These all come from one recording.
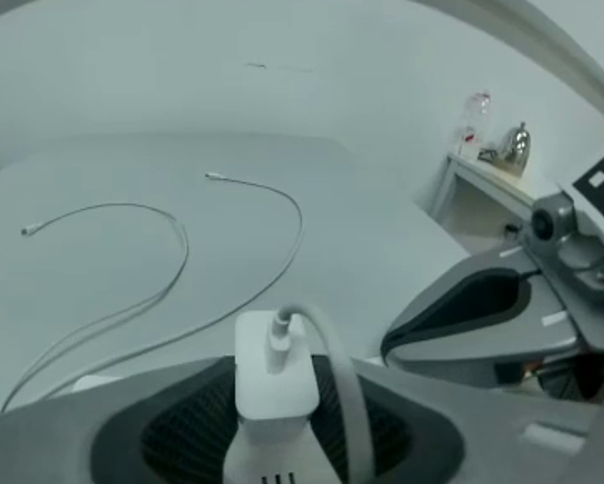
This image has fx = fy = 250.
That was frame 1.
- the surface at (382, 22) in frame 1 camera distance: 74 cm
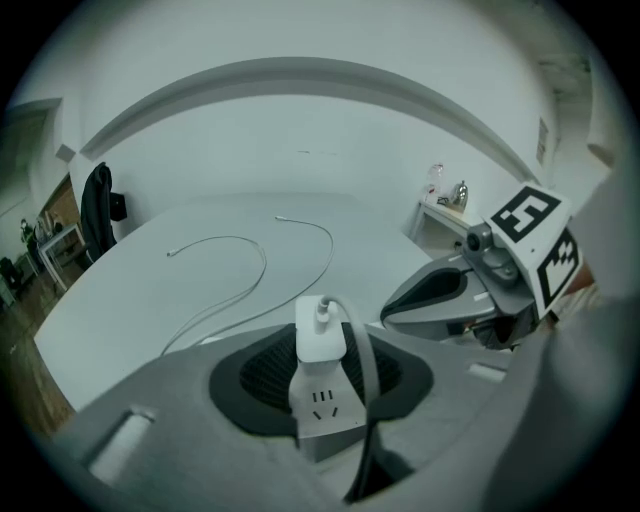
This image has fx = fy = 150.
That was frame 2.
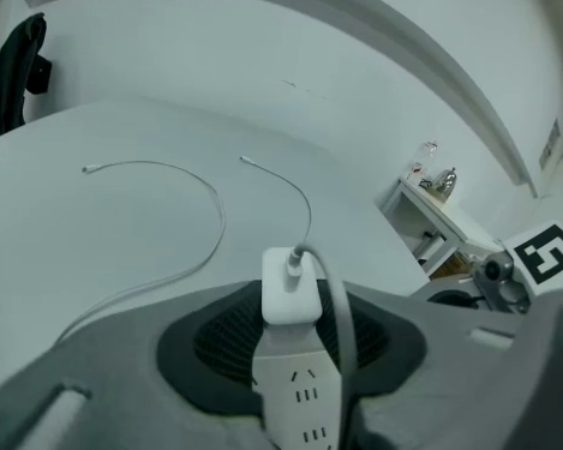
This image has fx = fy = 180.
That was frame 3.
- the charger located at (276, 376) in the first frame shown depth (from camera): 10 cm
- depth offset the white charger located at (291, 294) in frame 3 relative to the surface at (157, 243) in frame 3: -9 cm
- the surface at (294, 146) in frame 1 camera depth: 76 cm
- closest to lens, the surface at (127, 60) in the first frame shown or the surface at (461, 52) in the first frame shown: the surface at (127, 60) in the first frame shown
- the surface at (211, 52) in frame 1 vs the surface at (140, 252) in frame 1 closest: the surface at (140, 252) in frame 1
